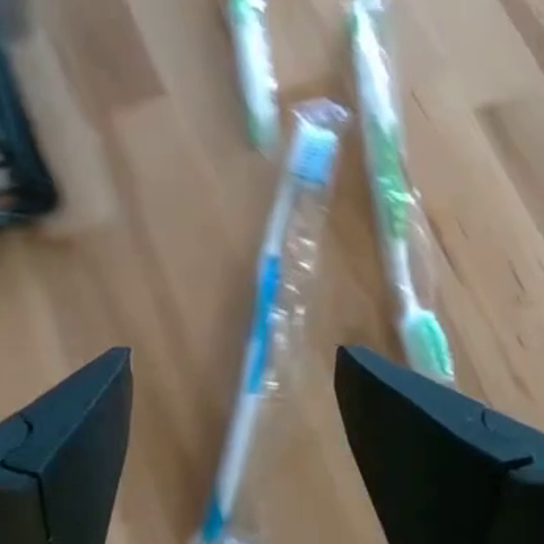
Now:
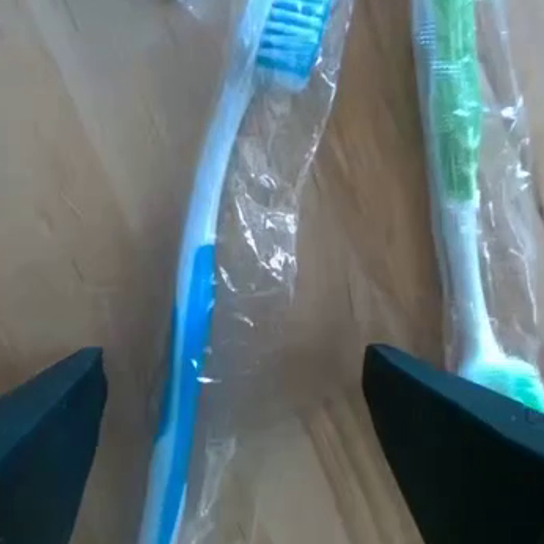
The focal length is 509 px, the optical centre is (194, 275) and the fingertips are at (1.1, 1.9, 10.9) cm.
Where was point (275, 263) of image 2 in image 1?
[306, 265]
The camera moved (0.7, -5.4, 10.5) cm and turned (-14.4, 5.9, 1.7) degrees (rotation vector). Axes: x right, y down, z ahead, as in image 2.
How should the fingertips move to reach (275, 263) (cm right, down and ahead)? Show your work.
In image 1: (306, 265)
Lens distortion: small
With the camera's turn undone = (306, 265) rotated by (14.4, -5.9, -1.7) degrees = (253, 132)
Shift in y = 132 − 263 = -131 px
Pixels from centre = 132 − 275 = -143 px
Depth = (focal length × move down − pixels from centre × move ahead) ÷ shift = (509 × (-5.4) − (-143) × 10.5) ÷ (-131) = (-2748.6 − (-1501.5)) ÷ (-131) = -1247.1 ÷ (-131) = 9.5 cm
Right of the camera = (x − centre x) × depth ÷ focal length = (275 − 194) × 9.5 ÷ 509 = 1.5 cm
Down from the camera = (y − centre y) × depth ÷ focal length = (263 − 275) × 9.5 ÷ 509 = -0.2 cm
From the fingertips = (right, down, depth) − fingertips = (1.5, -0.2, 9.5) − (1.1, 1.9, 10.9) = (0.4, -2.1, -1.4) cm
If I closed now, would that point be between the fingertips? no
